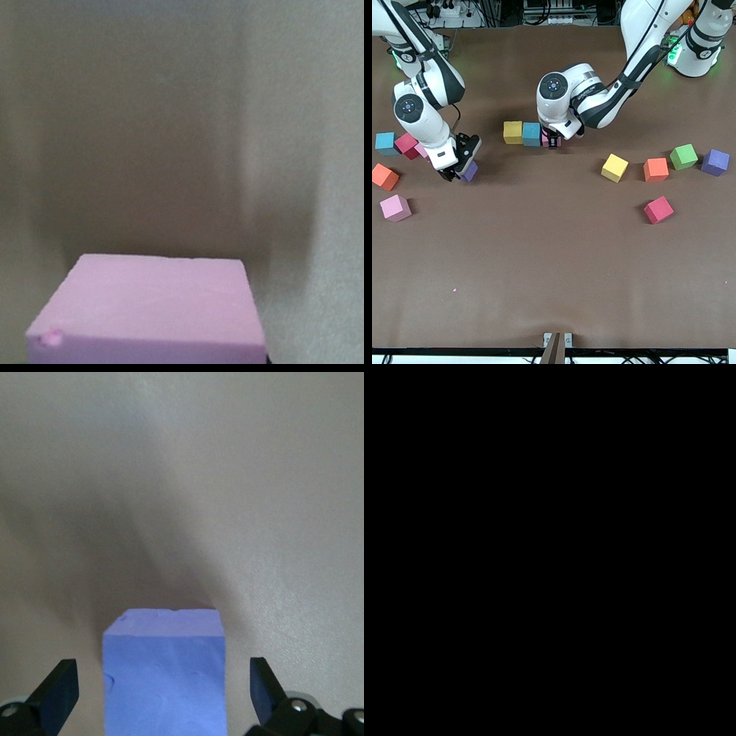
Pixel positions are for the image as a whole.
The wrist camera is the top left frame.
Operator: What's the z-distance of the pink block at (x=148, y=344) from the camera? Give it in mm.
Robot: 108 mm, roughly.
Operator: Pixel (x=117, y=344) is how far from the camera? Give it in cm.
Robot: Depth: 10.8 cm.
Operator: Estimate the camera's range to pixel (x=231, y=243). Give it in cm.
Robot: 16.2 cm, roughly.
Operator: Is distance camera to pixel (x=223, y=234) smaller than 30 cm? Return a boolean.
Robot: True
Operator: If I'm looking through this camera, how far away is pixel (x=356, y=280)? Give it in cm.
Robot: The depth is 15.7 cm.
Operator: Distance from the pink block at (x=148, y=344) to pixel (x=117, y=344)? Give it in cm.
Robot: Somewhere around 0.8 cm.
